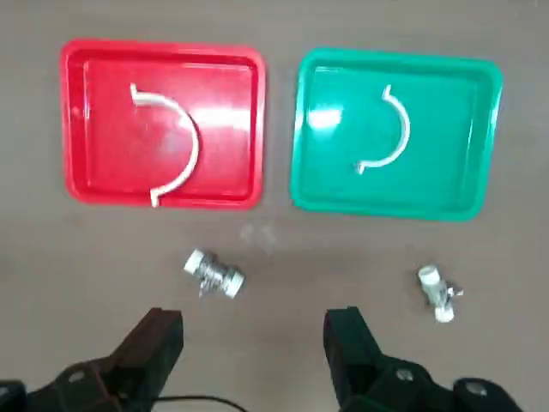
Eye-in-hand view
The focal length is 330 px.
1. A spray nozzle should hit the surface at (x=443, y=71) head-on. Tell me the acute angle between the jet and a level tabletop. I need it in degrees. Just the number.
29
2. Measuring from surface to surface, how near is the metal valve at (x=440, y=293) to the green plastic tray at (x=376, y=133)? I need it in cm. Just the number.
8.2
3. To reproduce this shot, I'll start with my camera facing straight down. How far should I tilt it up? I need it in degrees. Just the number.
8
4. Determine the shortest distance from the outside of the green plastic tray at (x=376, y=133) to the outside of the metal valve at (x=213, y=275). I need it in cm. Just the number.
15.8
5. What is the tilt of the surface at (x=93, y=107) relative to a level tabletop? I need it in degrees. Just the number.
1
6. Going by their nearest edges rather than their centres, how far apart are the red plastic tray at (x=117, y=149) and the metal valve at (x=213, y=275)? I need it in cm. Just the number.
7.4
